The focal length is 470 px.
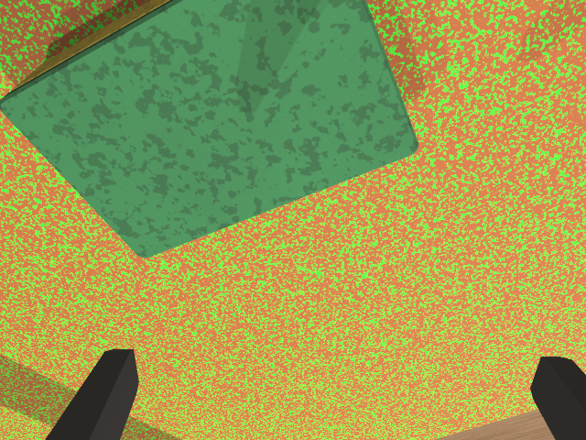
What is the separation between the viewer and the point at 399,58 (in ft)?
0.544

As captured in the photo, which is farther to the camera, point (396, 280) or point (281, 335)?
point (281, 335)

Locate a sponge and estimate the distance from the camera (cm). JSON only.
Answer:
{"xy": [214, 112], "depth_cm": 14.4}

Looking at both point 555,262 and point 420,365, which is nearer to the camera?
point 555,262

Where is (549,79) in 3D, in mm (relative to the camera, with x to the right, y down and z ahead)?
(93, -51, 170)

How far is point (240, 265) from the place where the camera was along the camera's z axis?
0.756 feet

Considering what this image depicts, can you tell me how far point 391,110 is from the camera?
143mm

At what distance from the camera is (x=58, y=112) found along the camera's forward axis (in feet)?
0.473

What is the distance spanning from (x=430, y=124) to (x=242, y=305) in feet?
0.438

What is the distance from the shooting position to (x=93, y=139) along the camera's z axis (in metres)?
0.150

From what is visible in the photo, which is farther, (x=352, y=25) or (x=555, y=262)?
(x=555, y=262)

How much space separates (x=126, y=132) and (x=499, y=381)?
0.863 ft

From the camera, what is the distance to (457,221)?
21.2cm

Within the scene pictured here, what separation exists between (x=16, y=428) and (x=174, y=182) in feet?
0.931

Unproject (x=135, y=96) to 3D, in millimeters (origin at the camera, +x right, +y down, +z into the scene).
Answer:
(-47, -37, 141)

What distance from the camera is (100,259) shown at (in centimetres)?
22.9

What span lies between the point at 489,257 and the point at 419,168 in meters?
0.065

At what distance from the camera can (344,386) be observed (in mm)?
296
